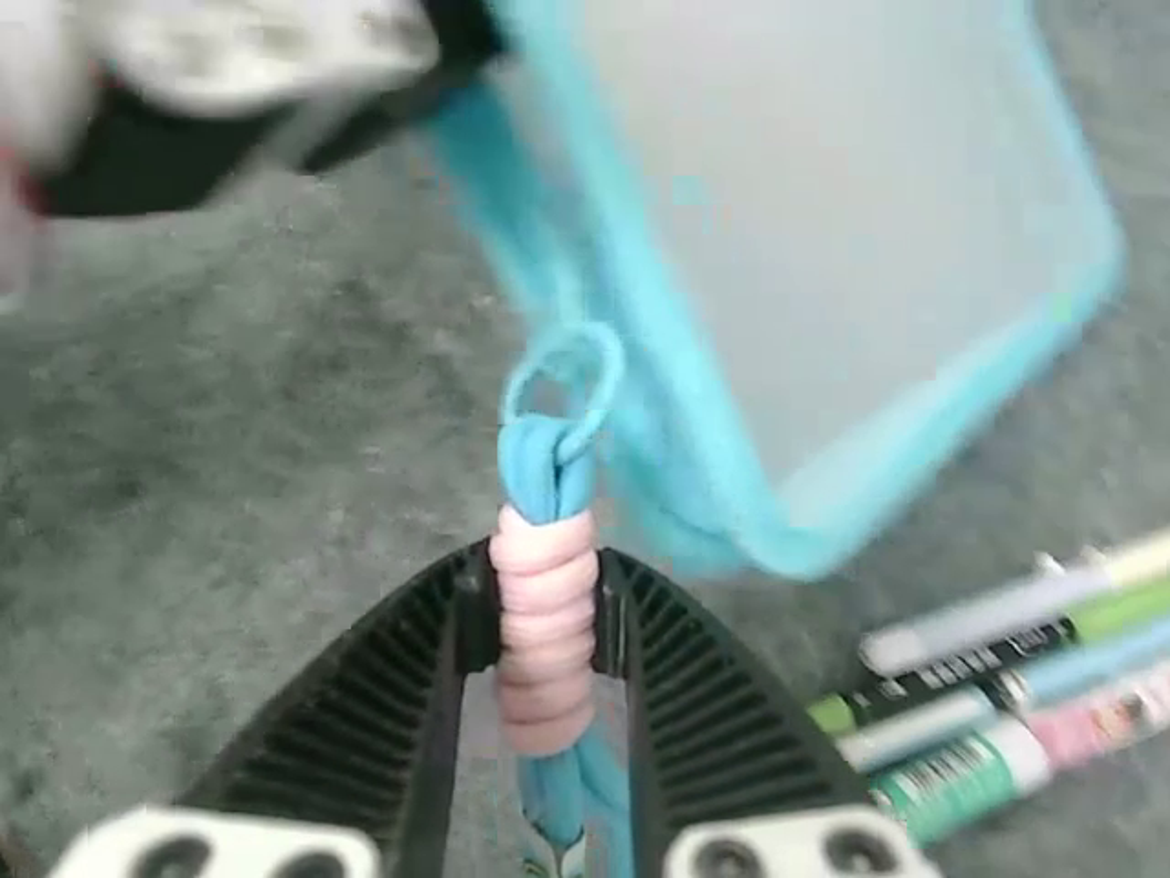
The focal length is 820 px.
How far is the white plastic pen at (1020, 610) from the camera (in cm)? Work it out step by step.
Real size ≈ 1.4 cm
Endpoints: (1011, 583), (1026, 626)
Apparent size = √((1026 − 1011)² + (626 − 583)²) = 46 px
Distance = focal length × real size ÷ apparent size = 820 × 1.4 ÷ 46 = 25.0 cm
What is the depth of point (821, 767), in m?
0.086
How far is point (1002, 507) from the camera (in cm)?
26.8
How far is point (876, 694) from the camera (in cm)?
24.6
